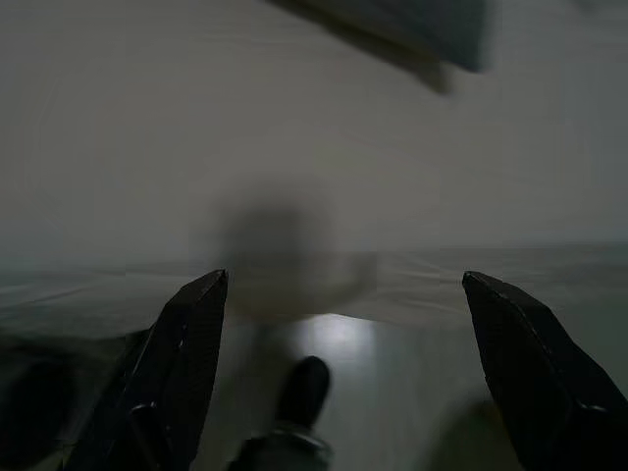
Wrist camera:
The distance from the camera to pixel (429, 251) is 0.28 m.
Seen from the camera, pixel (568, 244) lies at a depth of 0.29 m.
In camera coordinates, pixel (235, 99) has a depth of 0.26 m.
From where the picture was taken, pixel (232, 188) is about 0.25 m away.
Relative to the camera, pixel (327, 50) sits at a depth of 0.28 m.
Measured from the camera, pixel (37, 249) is 0.24 m away.
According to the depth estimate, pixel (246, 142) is 0.26 m from the camera.
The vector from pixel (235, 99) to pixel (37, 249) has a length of 0.15 m.
